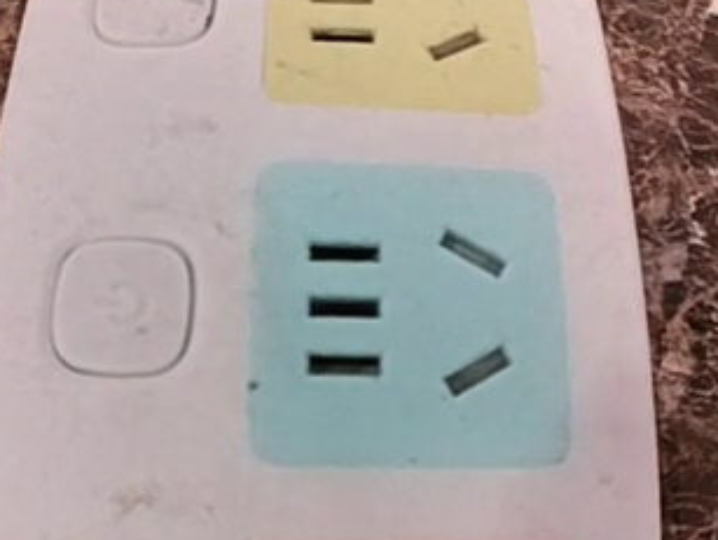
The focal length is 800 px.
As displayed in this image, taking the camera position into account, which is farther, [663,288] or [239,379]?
[663,288]

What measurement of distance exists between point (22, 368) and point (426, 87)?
5.7 centimetres

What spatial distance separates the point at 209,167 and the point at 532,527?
5.3 centimetres

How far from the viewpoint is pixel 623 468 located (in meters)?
0.083

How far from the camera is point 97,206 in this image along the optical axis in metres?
0.087

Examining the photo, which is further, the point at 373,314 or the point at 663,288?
the point at 663,288

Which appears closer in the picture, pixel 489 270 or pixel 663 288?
pixel 489 270

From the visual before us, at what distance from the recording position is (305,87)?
0.311ft

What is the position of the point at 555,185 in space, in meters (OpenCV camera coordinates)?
(0.023, -0.010, 0.093)

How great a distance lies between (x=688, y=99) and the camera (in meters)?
0.139

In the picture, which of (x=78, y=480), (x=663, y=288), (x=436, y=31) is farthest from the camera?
(x=663, y=288)

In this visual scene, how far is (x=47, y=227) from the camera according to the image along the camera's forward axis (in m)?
0.086

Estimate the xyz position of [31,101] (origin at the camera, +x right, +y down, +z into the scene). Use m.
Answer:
(-0.040, -0.021, 0.092)

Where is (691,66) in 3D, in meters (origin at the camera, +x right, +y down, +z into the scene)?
(0.063, -0.040, 0.142)

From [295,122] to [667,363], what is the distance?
6.9 cm

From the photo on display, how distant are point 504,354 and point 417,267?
13 millimetres

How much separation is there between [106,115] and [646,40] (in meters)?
0.102

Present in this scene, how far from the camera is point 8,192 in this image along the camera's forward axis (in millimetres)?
87

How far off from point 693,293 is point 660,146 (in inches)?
1.07

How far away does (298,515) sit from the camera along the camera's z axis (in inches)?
3.04

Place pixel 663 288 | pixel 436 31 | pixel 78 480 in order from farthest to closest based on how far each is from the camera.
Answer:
pixel 663 288, pixel 436 31, pixel 78 480

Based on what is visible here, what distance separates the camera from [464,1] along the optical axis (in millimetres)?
102

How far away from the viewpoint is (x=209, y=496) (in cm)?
7.7
